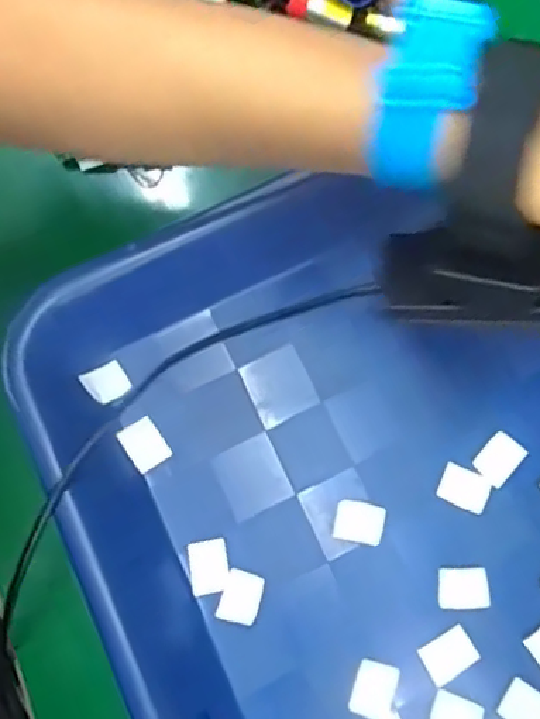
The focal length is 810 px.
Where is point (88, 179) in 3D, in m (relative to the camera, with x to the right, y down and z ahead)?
(-0.089, -0.090, 0.414)

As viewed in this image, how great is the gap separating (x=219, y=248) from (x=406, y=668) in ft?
0.625

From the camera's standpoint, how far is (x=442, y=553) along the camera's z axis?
33.5 cm

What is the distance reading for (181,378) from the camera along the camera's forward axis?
0.364m

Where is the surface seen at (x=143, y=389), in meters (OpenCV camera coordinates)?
(-0.054, 0.013, 0.365)

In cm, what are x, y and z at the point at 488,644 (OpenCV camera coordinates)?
(8.8, 11.4, 32.3)

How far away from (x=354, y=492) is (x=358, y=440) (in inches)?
0.88

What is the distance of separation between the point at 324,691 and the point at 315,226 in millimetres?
192

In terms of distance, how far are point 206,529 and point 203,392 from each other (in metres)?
0.058

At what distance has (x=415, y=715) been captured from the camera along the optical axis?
321mm

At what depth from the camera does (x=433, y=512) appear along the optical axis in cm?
33.9

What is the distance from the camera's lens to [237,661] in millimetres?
334

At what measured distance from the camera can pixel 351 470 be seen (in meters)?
0.349

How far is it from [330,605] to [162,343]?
0.132 meters

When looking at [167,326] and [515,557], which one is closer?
[515,557]

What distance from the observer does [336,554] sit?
34.1cm

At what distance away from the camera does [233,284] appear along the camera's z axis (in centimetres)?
36.4

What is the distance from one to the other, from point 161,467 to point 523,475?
0.155m

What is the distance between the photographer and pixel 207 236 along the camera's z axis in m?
0.356

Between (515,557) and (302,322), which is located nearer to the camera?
(515,557)
